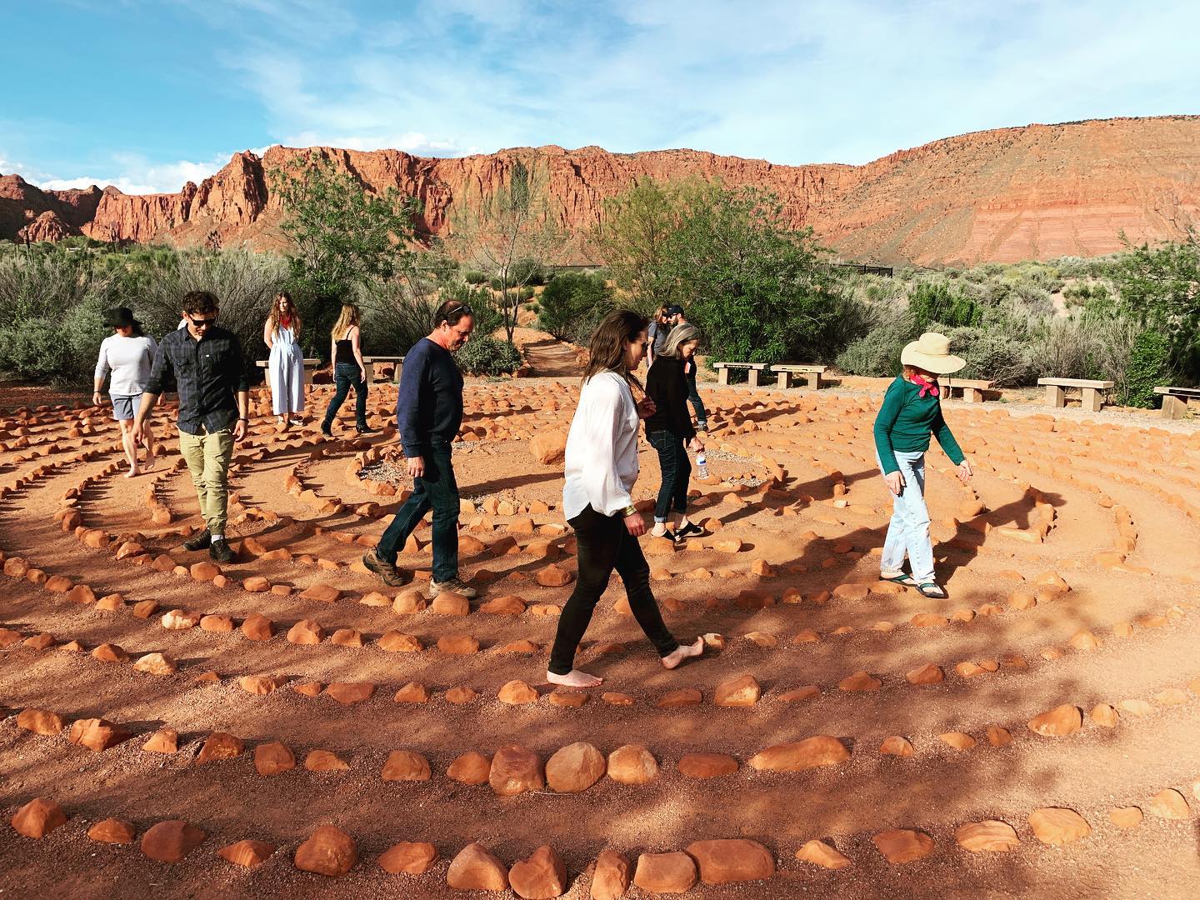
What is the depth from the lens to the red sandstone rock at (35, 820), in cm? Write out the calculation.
Edges: (16, 831), (59, 805)
Actual span parallel to the image plane ≈ 15.6 cm
Apparent span = √((59 - 16)² + (831 - 805)²) = 50 px
Focal length ≈ 830 px
Distance from the camera = focal length × actual span / apparent span = 830 × 15.6 / 50 = 259.0 cm
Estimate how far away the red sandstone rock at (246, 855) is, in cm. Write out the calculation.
Edges: (217, 852), (273, 852)
Actual span parallel to the image plane ≈ 16.6 cm
Apparent span = 273 - 217 = 56 px
Distance from the camera = focal length × actual span / apparent span = 830 × 16.6 / 56 = 246.0 cm
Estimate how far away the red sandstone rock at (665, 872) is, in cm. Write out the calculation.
Edges: (634, 873), (696, 873)
Actual span parallel to the image plane ≈ 17.7 cm
Apparent span = 696 - 634 = 62 px
Distance from the camera = focal length × actual span / apparent span = 830 × 17.7 / 62 = 237.0 cm
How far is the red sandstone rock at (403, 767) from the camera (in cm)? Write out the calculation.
Edges: (381, 771), (431, 771)
Actual span parallel to the image plane ≈ 17.8 cm
Apparent span = 431 - 381 = 50 px
Distance from the camera = focal length × actual span / apparent span = 830 × 17.8 / 50 = 295.5 cm
